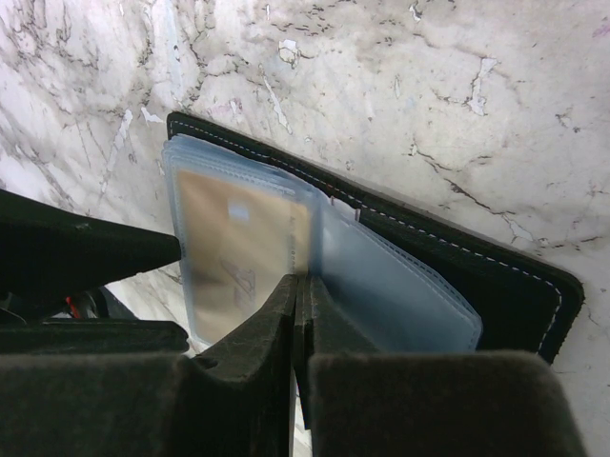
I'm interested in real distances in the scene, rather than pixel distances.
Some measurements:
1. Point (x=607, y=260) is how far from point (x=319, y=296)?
Measured point to point, point (x=319, y=296) and point (x=607, y=260) are 6.9cm apart.
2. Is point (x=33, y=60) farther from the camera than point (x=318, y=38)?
yes
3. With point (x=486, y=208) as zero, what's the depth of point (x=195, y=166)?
Relative to the camera, point (x=195, y=166) is deeper than point (x=486, y=208) by 5.1cm.
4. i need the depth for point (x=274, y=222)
The camera's distance to point (x=274, y=222) comes out to 14.1cm.
